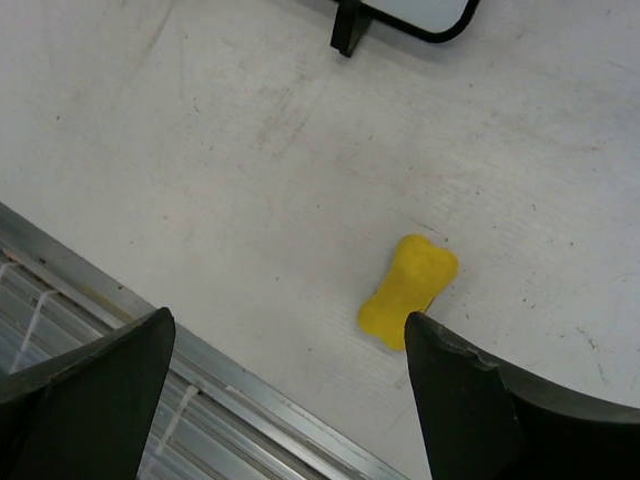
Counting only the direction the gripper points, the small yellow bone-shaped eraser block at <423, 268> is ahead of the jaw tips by 9.3 cm.
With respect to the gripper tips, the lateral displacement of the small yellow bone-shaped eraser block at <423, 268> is 7.9 cm to the right.
